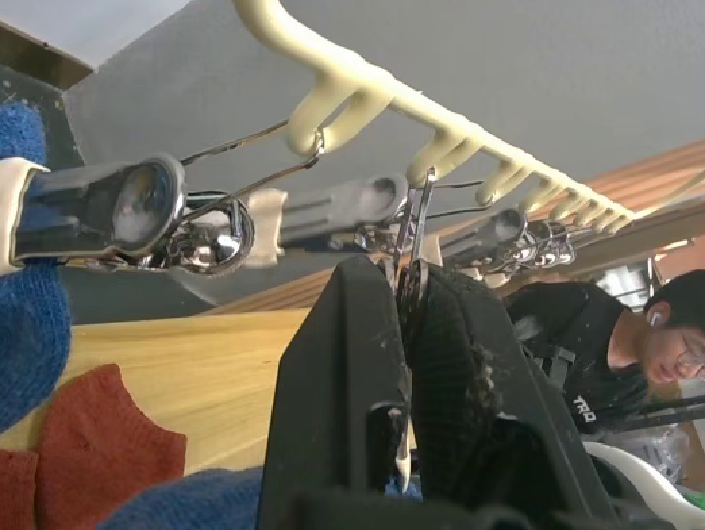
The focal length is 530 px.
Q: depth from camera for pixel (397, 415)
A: 6.3 cm
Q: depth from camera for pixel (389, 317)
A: 7.5 cm
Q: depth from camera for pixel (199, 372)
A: 36.3 cm
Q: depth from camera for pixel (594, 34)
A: 63.6 cm
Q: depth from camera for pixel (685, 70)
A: 56.7 cm
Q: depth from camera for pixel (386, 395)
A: 6.4 cm
